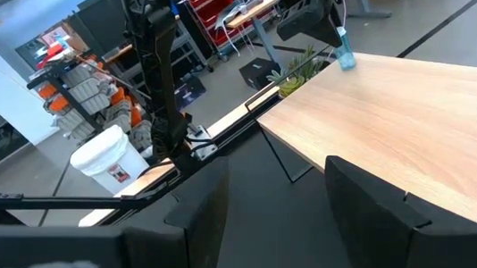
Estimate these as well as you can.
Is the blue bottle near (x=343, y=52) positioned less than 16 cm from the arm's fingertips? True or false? False.
